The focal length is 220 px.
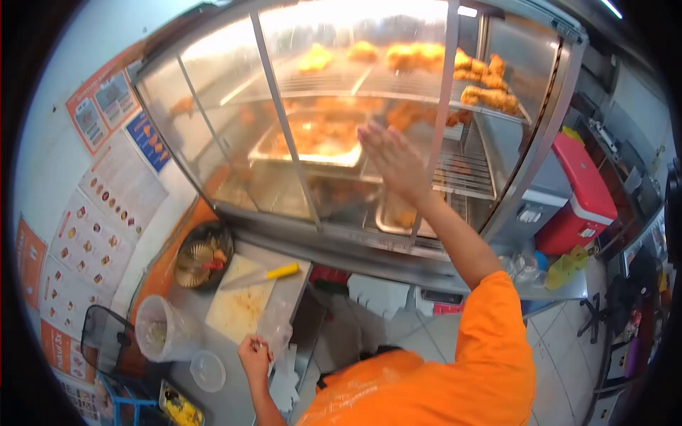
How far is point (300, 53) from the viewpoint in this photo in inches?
18.57

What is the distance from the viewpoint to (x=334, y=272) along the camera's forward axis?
1431 mm

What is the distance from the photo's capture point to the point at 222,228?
887mm

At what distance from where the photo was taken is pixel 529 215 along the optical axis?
21.51 inches

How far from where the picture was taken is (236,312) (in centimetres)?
70.6

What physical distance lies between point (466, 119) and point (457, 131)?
0.221 meters

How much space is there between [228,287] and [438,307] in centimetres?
121.0

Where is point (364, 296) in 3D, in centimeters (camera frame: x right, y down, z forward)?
(9.0, 47.9, 120.8)

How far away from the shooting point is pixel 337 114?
0.665m

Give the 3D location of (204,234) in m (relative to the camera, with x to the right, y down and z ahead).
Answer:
(-0.698, 0.102, 0.890)

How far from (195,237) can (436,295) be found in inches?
57.17

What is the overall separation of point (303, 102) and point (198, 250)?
81.2cm

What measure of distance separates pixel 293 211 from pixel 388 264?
497mm

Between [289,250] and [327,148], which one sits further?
[289,250]

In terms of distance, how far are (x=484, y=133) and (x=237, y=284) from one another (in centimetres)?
107.8

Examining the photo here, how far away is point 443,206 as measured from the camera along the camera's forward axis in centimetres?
38.8

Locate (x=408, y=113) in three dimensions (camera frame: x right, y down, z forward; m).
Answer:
(0.186, -0.315, 0.618)

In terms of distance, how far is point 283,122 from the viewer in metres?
0.394

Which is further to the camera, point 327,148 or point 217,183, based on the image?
point 217,183

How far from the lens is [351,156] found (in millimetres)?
514
